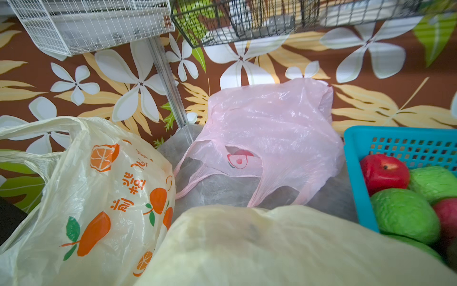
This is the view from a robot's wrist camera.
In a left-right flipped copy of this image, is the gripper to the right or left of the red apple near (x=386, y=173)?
right
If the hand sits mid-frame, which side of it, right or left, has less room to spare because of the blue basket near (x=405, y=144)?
right
